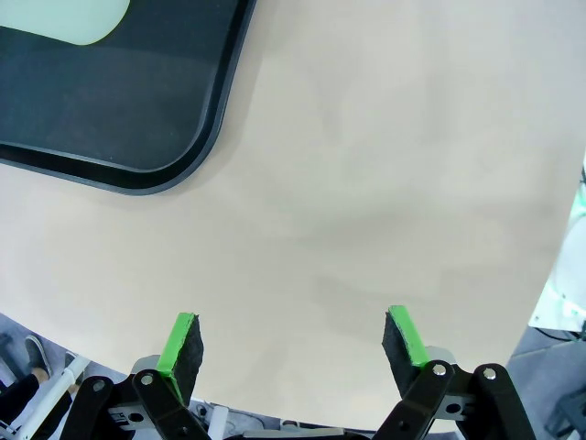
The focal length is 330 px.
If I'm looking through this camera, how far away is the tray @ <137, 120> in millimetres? 201 millimetres from the camera.
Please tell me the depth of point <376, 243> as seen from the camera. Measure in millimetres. 222 millimetres.
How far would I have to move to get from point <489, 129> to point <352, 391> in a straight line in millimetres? Looks like 233 millimetres.
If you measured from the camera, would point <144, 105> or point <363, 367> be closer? Looks like point <144, 105>.
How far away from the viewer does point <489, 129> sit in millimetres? 205 millimetres or so.
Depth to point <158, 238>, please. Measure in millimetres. It's about 221 millimetres away.
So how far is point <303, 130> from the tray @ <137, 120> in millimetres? My estimate is 113 millimetres.
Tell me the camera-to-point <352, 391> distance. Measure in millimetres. Maybe 250 millimetres.
